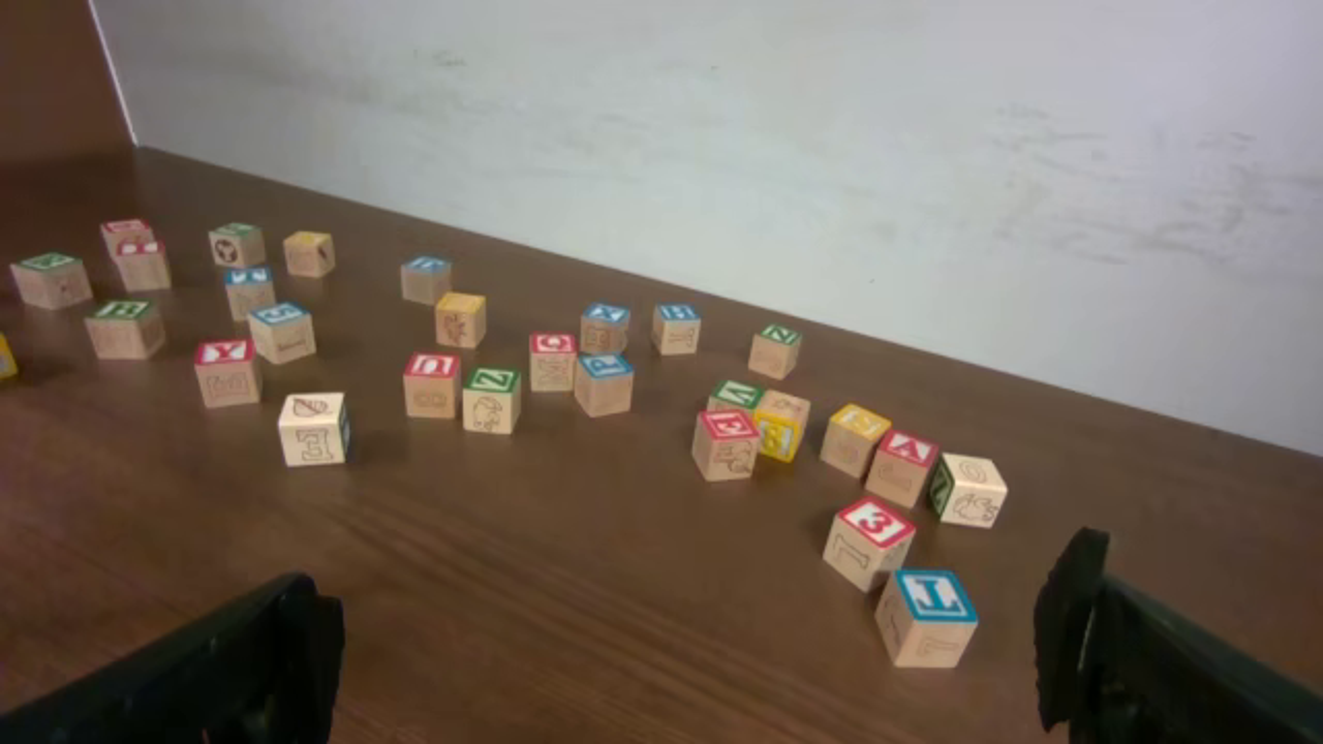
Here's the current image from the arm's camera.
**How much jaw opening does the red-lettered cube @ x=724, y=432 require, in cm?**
3.8

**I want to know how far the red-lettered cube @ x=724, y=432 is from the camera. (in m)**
0.393

